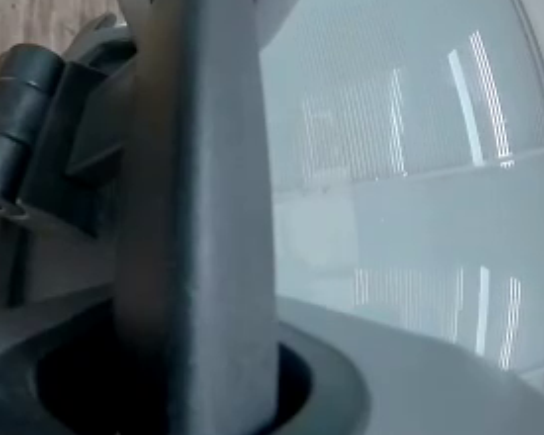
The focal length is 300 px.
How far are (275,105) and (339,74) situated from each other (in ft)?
1.058

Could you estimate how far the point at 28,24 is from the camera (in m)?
0.816

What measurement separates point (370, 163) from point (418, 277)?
552 millimetres

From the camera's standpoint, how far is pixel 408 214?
134.9 centimetres

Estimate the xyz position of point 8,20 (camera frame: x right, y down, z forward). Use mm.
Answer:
(-1039, -775, 710)

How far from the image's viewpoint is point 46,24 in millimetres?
915

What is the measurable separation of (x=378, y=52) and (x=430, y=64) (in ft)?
0.790

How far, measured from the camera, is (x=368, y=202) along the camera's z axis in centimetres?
136.1

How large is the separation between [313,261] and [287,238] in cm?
15.7

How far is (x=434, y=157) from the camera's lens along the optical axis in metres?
1.298

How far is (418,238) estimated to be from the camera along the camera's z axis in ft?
4.459

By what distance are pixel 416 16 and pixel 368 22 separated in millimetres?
231

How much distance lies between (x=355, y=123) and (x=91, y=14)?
5.149 feet

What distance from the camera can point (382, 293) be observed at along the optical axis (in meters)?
1.412

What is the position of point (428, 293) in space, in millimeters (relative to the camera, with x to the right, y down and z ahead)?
(710, 357, 1390)

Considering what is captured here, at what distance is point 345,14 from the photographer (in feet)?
3.992

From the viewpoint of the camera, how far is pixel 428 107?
4.151 feet

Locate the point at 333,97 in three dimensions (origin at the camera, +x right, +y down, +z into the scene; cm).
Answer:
(29.4, -51.7, 129.8)
